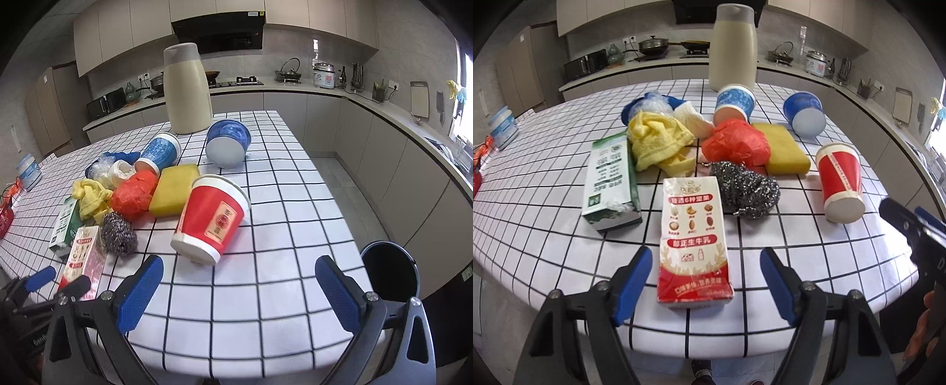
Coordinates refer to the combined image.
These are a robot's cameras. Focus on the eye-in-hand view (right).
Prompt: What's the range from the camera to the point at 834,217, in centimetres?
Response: 16.2 centimetres

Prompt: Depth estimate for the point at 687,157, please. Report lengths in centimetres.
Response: 23.8 centimetres

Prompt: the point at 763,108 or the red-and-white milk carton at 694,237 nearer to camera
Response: the red-and-white milk carton at 694,237

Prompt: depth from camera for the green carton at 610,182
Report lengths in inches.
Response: 6.3 inches

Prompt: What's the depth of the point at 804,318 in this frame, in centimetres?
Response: 5.0 centimetres

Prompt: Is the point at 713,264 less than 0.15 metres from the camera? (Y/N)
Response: Y

